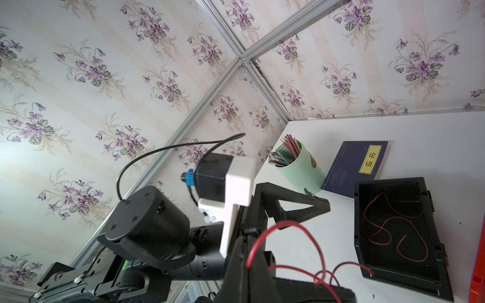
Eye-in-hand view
### Sharing only one half of the picture, left or right, which half would mostly show the book?
right

### Which side of the image is free of the black bin located at (390, 182), left or right?
left

### Does dragging the book rightward take it away from the middle of the image?
yes

